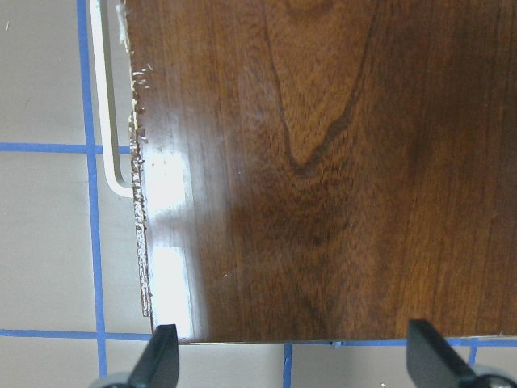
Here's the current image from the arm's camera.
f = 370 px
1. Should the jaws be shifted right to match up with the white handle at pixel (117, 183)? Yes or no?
no
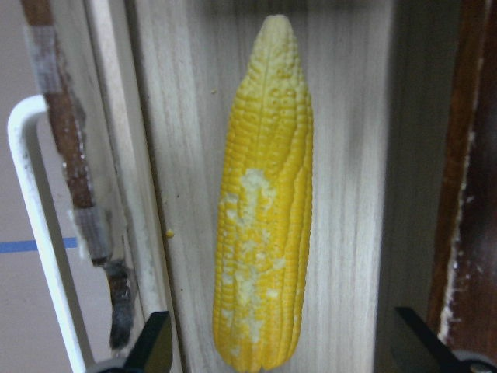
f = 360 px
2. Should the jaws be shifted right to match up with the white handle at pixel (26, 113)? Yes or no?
no
